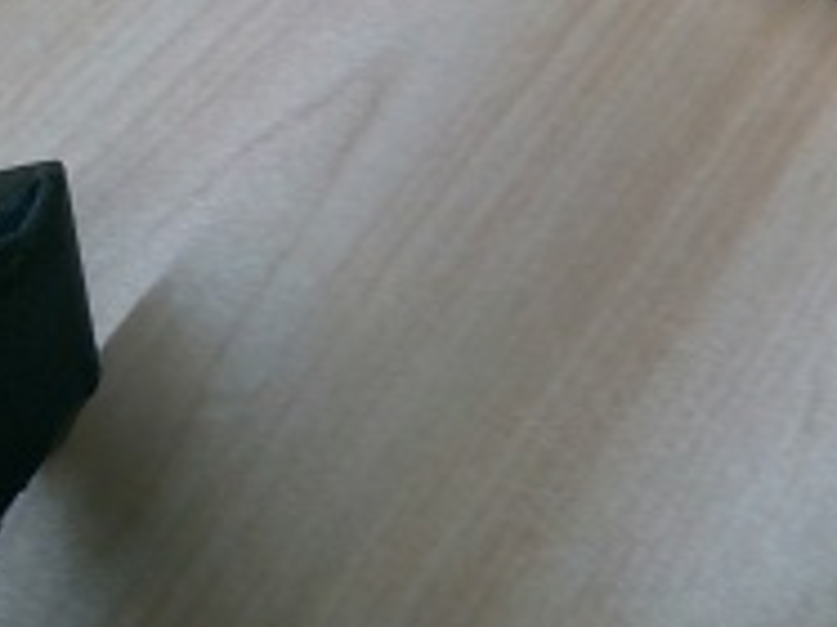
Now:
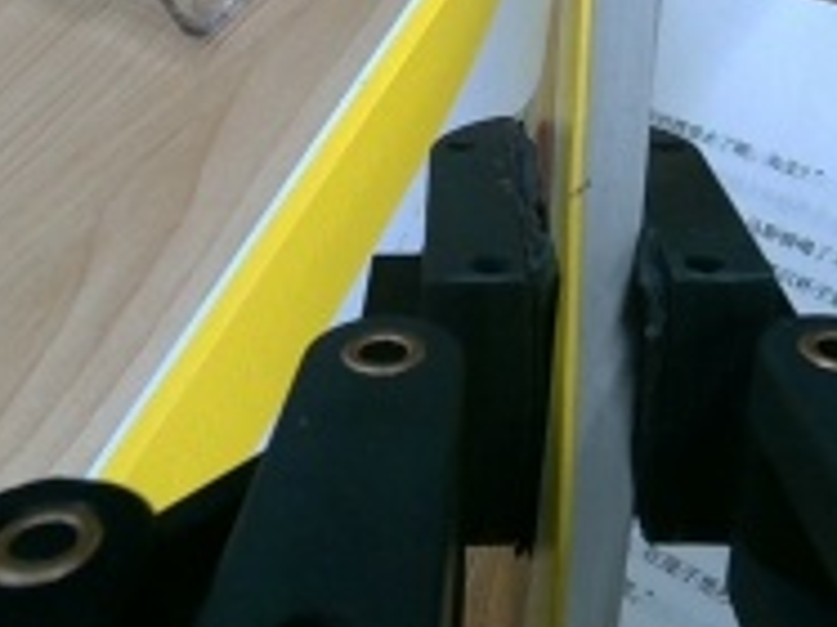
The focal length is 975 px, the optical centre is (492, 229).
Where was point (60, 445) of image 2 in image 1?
out of view
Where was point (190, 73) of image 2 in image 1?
out of view
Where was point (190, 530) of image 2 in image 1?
on the gripper
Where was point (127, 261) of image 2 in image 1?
out of view
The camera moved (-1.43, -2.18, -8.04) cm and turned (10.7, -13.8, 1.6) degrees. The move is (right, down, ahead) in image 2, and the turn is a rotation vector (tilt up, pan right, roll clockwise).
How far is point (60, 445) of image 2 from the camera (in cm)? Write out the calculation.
In image 1: out of view, so can't triangulate
Estimated depth ≈ 20.8 cm
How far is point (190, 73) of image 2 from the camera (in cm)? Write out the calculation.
In image 1: out of view, so can't triangulate
Estimated depth ≈ 26.4 cm
